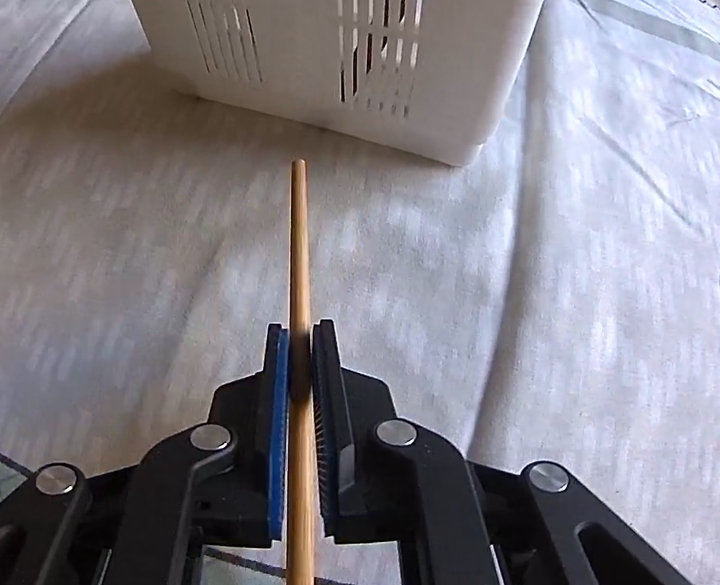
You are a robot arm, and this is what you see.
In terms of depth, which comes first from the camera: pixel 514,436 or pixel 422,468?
pixel 422,468
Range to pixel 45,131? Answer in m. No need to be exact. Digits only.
0.18
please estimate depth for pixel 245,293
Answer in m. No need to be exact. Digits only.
0.16
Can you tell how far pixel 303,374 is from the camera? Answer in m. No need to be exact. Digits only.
0.12
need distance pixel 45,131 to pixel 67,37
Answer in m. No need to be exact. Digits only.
0.07
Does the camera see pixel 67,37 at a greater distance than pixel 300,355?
yes
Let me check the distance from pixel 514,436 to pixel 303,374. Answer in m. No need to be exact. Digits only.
0.07
